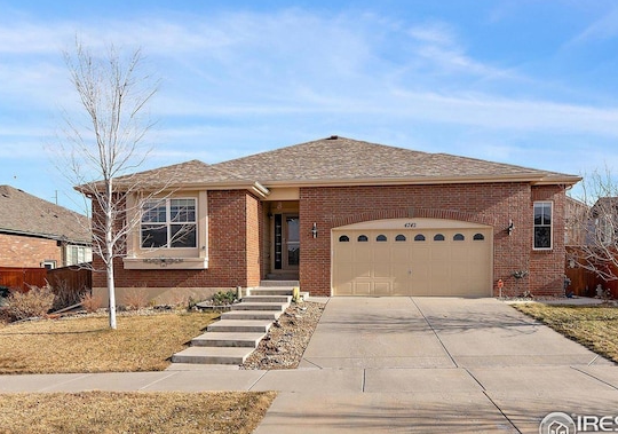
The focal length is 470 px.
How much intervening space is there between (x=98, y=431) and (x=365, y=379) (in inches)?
157

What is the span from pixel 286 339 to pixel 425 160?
9.68 meters

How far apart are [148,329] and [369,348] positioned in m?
5.59

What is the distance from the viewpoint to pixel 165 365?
29.3ft

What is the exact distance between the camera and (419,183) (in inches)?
611

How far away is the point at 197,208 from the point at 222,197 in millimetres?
888

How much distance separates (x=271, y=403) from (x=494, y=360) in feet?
15.1

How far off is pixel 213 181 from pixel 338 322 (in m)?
5.97

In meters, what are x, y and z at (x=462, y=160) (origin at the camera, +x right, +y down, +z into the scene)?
(5.59, -2.03, 17.24)

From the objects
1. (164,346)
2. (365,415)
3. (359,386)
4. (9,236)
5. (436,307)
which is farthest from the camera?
(9,236)

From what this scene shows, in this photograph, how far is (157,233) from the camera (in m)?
15.2

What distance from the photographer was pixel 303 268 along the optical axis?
16.1 metres

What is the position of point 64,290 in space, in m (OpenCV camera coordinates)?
(-8.53, 2.56, 16.63)

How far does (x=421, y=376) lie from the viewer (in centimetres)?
773

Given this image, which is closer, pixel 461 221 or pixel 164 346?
pixel 164 346

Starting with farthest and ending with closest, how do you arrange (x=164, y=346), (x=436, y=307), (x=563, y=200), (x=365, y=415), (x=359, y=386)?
(x=563, y=200)
(x=436, y=307)
(x=164, y=346)
(x=359, y=386)
(x=365, y=415)

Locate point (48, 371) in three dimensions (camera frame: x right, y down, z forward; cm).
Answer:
(-486, 289, 887)

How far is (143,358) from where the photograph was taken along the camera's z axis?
9412 millimetres

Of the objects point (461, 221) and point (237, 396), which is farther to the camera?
point (461, 221)

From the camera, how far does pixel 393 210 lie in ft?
51.2

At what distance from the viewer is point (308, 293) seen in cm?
1554

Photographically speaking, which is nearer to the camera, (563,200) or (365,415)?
(365,415)

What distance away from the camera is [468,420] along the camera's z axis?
18.0 ft
